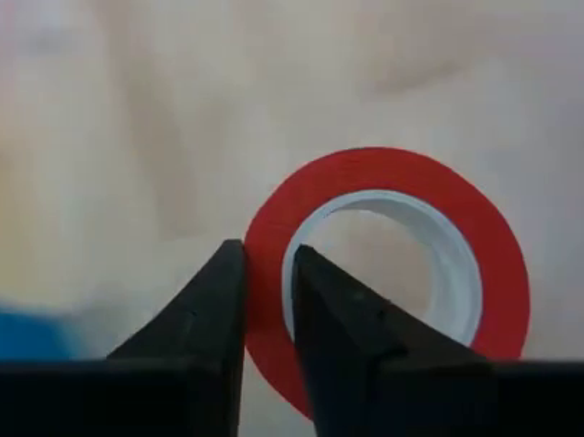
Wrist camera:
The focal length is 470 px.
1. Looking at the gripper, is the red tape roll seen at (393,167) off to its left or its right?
Right.
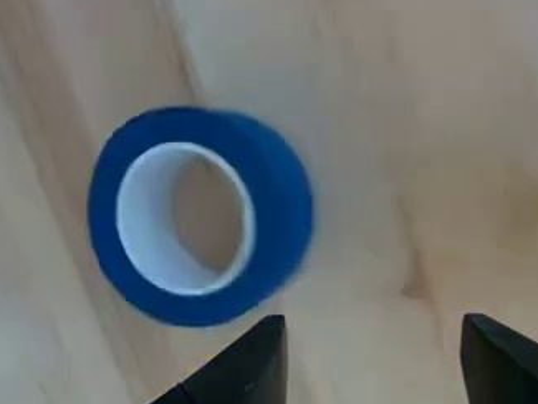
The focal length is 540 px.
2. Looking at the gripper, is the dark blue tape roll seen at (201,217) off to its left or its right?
Left.
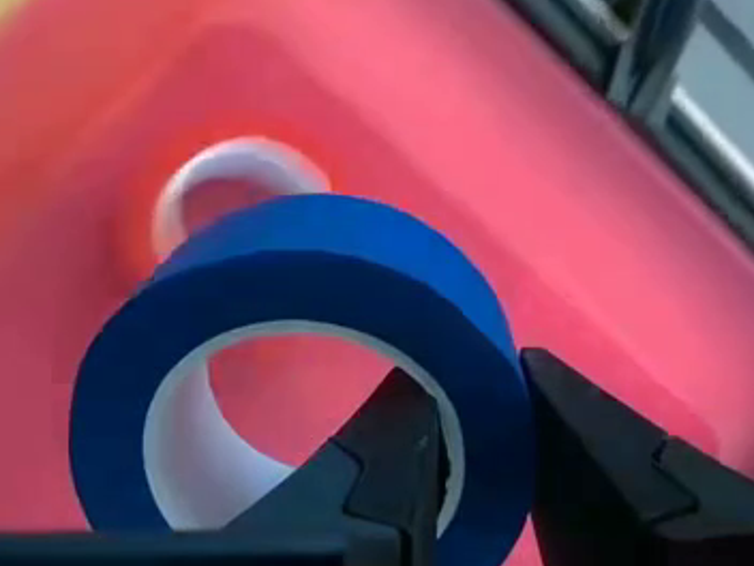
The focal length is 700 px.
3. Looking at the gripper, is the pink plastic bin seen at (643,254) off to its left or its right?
Right.
